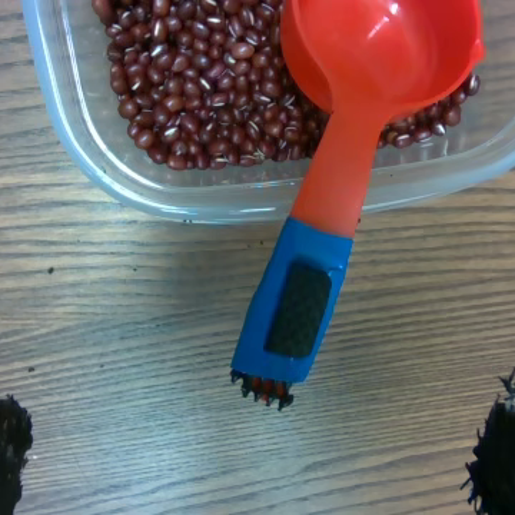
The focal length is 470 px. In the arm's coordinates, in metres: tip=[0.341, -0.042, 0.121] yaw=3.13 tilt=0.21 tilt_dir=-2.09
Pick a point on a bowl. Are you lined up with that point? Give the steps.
Bowl: at (122, 172)
Spot straight below the gripper: (245, 347)
Error right in the image: about -0.036 m
Error up in the image: about 0.047 m
Image right, in the arm's axes = (cos(yaw), sin(yaw)) = (cos(3.13), sin(3.13)) = (-1.000, 0.012)
Image up, in the arm's axes = (-sin(yaw), cos(yaw)) = (-0.012, -1.000)
Move = error right * image right + error up * image up = -0.036 * (-1.000, 0.012) + 0.047 * (-0.012, -1.000) = (0.035, -0.047) m
New position = tip + move = (0.341, -0.042) + (0.035, -0.047) = (0.376, -0.089) m
Length of the move = sqrt(0.035^2 + (-0.047)^2) = 0.059 m
Lined up (within 0.02 m)? 0.059 >= 0.02, so no
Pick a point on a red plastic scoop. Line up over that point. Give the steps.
Red plastic scoop: at (382, 55)
Spot straight below the gripper: (245, 347)
Error right in the image: about 0.044 m
Error up in the image: about 0.083 m
Image right, in the arm's axes = (cos(yaw), sin(yaw)) = (cos(3.13), sin(3.13)) = (-1.000, 0.012)
Image up, in the arm's axes = (-sin(yaw), cos(yaw)) = (-0.012, -1.000)
Move = error right * image right + error up * image up = 0.044 * (-1.000, 0.012) + 0.083 * (-0.012, -1.000) = (-0.045, -0.082) m
New position = tip + move = (0.341, -0.042) + (-0.045, -0.082) = (0.296, -0.124) m
Length of the move = sqrt((-0.045)^2 + (-0.082)^2) = 0.094 m
Already lined up (within 0.02 m)? 0.094 >= 0.02, so no
